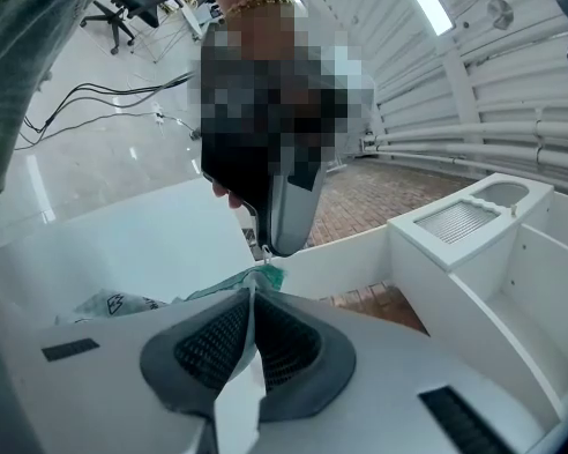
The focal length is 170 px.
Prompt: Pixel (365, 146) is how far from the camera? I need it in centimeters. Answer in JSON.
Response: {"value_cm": 305.8}

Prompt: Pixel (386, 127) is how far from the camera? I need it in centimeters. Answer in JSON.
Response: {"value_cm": 271.1}

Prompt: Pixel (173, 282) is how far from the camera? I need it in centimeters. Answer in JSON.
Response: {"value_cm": 25.4}

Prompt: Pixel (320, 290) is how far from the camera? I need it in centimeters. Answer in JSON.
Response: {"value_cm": 69.9}

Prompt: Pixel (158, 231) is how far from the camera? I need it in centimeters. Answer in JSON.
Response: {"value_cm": 24.6}

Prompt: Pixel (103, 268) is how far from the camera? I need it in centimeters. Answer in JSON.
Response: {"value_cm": 14.2}

